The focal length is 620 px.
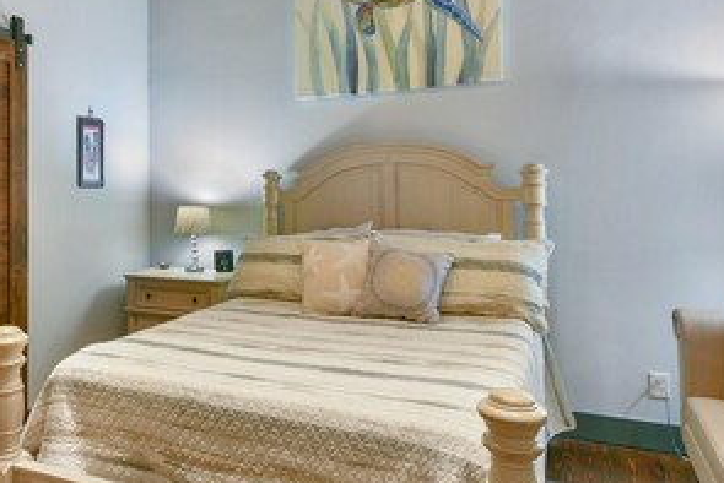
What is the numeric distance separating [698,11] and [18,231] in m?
3.45

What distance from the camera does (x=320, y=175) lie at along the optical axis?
11.8ft

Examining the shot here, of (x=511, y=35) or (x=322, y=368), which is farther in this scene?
(x=511, y=35)

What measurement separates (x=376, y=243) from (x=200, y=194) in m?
1.55

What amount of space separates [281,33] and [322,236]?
4.53 ft

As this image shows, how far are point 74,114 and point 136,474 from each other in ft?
7.52

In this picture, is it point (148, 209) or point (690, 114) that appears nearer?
point (690, 114)

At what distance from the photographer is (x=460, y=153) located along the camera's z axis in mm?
3453

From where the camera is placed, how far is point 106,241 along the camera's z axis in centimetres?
363

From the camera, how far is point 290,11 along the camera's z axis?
3665mm

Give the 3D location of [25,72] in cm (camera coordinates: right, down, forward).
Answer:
(-174, -87, 284)

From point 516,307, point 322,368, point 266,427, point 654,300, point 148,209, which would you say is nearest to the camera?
point 266,427

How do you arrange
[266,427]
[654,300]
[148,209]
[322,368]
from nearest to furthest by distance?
[266,427] → [322,368] → [654,300] → [148,209]

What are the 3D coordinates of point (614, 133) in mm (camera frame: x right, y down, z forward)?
(1193, -559, 3306)

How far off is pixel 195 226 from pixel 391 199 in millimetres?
1182

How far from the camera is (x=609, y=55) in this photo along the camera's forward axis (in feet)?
10.8

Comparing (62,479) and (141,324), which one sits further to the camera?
(141,324)

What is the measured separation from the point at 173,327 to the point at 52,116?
5.07 feet

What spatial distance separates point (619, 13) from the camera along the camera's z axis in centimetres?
325

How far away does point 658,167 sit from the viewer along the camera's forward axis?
3.27 m

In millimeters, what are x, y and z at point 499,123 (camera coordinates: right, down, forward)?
(686, -648, 3441)

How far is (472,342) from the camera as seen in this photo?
2370 mm

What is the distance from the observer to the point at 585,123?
3.34m
